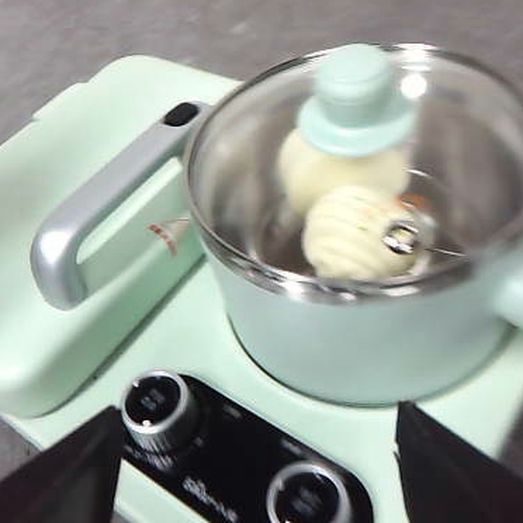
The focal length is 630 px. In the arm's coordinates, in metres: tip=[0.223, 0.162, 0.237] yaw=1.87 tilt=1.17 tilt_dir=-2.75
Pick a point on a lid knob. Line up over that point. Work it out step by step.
Lid knob: at (357, 100)
Spot straight below the gripper: below the picture
Offset right in the picture ≈ 0.033 m
Offset up in the picture ≈ 0.156 m
Picture right, in the arm's axes = (cos(yaw), sin(yaw)) = (cos(1.87), sin(1.87)) = (-0.295, 0.956)
Picture up, in the arm's axes = (-sin(yaw), cos(yaw)) = (-0.956, -0.295)
Move = offset right * picture right + offset up * picture up = 0.033 * (-0.295, 0.956) + 0.156 * (-0.956, -0.295) = (-0.159, -0.014) m
Goal = tip + move = (0.223, 0.162) + (-0.159, -0.014) = (0.064, 0.148) m
Distance to move = sqrt((-0.159)^2 + (-0.014)^2) = 0.160 m
Lined up already (within 0.02 m)? 0.160 >= 0.02, so no
